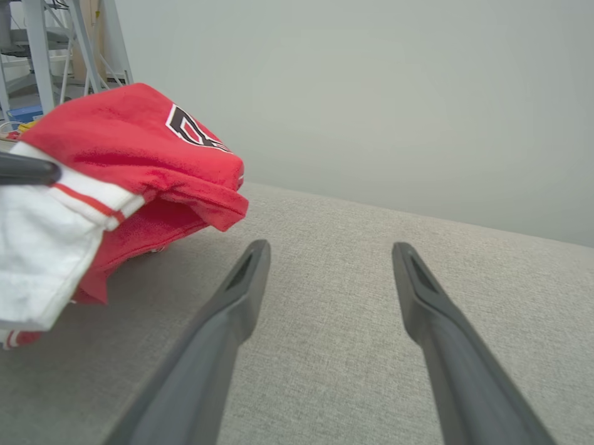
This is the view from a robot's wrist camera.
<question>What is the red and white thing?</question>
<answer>A piece of fabric, probably clothing</answer>
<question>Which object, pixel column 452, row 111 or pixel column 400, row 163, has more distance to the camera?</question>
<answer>pixel column 400, row 163</answer>
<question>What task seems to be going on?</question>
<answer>Handling or folding fabric</answer>
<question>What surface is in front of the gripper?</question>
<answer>It is a plain, light grey surface with a fine speckled texture.</answer>
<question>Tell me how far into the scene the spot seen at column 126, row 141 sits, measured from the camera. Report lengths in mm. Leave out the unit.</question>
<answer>160</answer>
